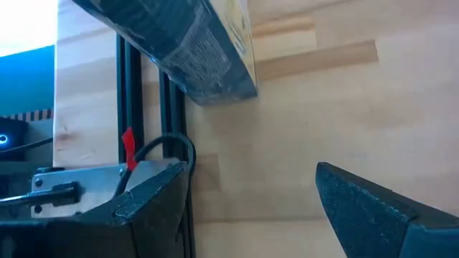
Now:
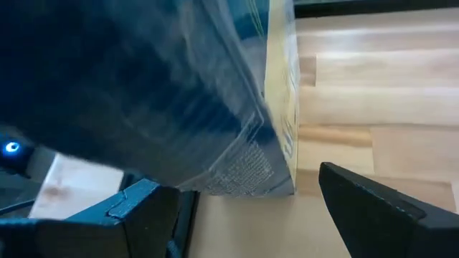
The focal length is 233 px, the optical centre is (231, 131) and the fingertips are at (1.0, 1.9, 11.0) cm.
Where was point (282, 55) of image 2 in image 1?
out of view
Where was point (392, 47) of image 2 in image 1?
out of view
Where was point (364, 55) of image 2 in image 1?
out of view
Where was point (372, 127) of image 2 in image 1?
[314, 10]
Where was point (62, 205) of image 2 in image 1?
[76, 145]
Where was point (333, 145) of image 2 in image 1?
[283, 33]
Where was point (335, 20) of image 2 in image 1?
out of view
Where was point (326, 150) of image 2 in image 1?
[278, 40]
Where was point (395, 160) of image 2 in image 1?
[334, 33]
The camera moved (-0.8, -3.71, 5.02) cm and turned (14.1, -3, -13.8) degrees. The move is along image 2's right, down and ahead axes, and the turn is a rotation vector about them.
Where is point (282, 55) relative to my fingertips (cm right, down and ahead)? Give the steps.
Match in image 1: out of view, so can't triangulate
Depth ≈ 12.6 cm
Right of the camera = (x − centre x) × depth / focal length = (282 − 231) × 12.6 / 233 = 2.8 cm
Down from the camera = (y − centre y) × depth / focal length = (55 − 131) × 12.6 / 233 = -4.1 cm
Offset = (right, down, depth) − fingertips = (2.8, -4.1, 12.6) − (1.0, 1.9, 11.0) = (1.8, -6.0, 1.6) cm
Is that point where the fingertips would close? no
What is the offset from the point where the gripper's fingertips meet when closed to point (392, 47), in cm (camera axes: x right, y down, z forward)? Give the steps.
Match in image 1: out of view, so can't triangulate
Depth ≈ 23.6 cm
Right of the camera ≈ 16.5 cm
Down from the camera ≈ -8.6 cm
Offset = (right, down, depth) − fingertips = (16.5, -8.6, 23.6) − (1.0, 1.9, 11.0) = (15.5, -10.5, 12.6) cm
Is that point where the fingertips would close? no
